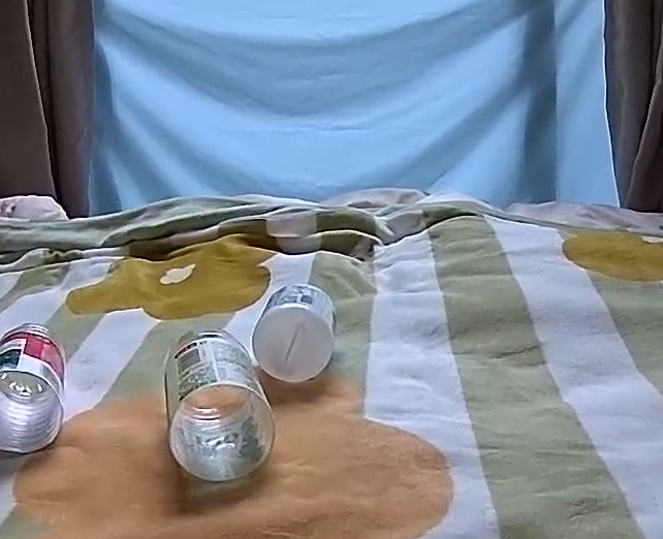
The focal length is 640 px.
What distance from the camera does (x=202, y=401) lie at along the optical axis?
347 mm

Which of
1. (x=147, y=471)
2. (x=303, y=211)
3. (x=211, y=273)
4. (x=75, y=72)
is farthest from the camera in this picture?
(x=75, y=72)

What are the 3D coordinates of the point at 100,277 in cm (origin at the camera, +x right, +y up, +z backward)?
(-27.9, 0.1, -74.1)

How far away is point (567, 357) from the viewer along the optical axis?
18.63 inches

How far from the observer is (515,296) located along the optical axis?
0.560 m

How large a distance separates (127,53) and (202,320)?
856 millimetres

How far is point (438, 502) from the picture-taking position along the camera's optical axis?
306mm

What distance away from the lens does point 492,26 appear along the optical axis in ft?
3.978

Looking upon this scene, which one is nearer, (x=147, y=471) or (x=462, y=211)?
(x=147, y=471)

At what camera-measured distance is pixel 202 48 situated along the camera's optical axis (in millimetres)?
1224

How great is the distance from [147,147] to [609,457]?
113.3cm

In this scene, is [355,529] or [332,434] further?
[332,434]

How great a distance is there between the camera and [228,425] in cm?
35.1

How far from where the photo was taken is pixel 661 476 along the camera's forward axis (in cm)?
30.6

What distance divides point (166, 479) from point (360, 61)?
104.6 centimetres

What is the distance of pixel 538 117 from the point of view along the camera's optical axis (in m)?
1.261

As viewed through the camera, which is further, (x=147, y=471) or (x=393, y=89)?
(x=393, y=89)

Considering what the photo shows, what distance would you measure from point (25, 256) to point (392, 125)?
0.747 m

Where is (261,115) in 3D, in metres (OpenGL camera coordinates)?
(-0.138, 0.315, -1.251)

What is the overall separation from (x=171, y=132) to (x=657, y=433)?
1109 millimetres

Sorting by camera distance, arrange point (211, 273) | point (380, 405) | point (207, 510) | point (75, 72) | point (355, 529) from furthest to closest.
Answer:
point (75, 72) → point (211, 273) → point (380, 405) → point (207, 510) → point (355, 529)

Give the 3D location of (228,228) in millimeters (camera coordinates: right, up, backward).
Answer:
(-130, 55, -809)

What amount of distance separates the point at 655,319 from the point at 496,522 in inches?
12.04
